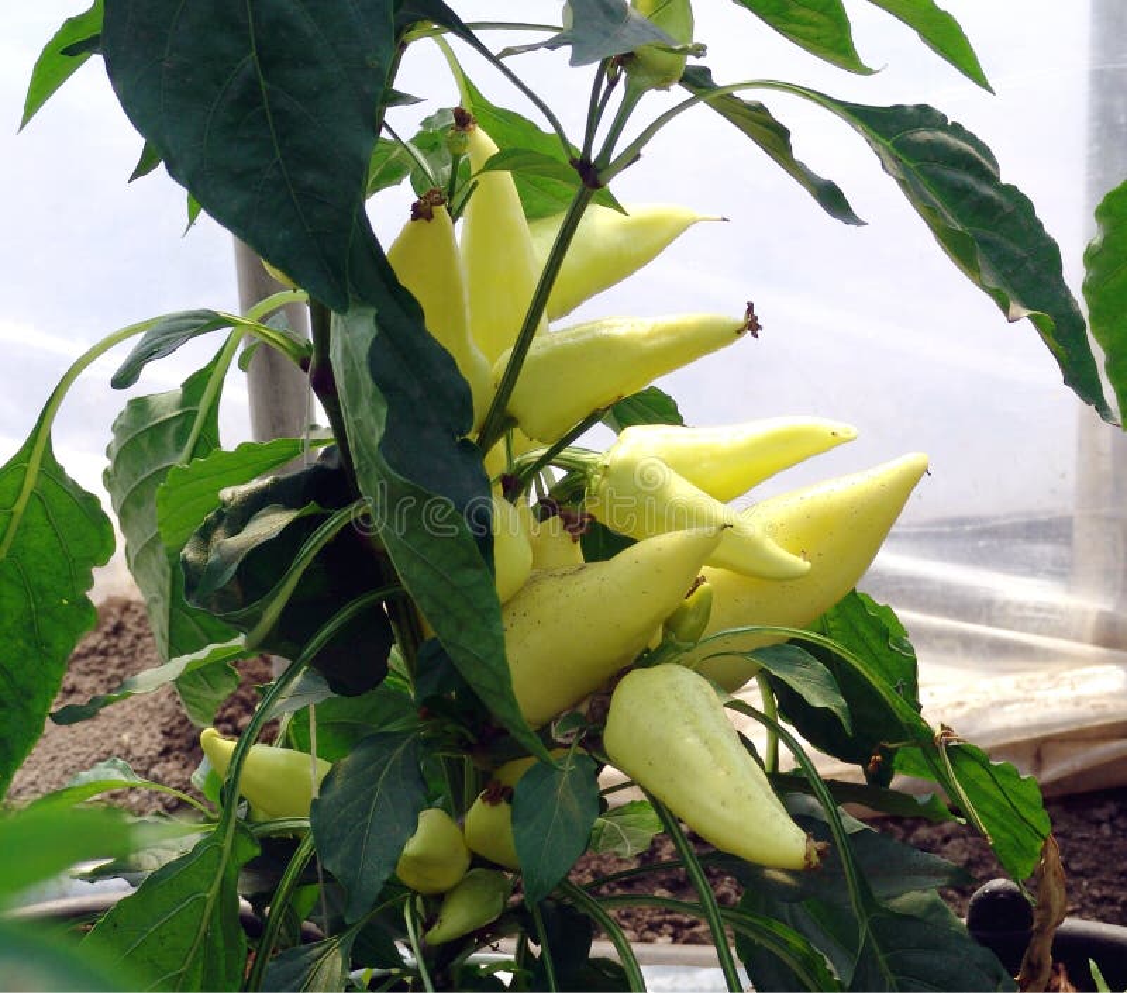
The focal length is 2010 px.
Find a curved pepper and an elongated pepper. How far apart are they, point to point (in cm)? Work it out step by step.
Curved pepper: at (495, 252), depth ≈ 76.2 cm
Elongated pepper: at (606, 364), depth ≈ 73.0 cm
Offset across the image ≈ 6.1 cm
Depth offset = 76.2 - 73.0 = 3.2 cm
Total distance = √(offset across the image² + depth offset²) = √(6.1² + 3.2²) = 6.9 cm
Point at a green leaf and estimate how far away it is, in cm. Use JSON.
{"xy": [412, 493], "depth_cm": 63.8}
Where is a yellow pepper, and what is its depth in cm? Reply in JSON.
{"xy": [829, 551], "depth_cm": 77.7}
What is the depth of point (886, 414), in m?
1.686
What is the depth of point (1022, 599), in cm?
170.2
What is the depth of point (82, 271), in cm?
175.3
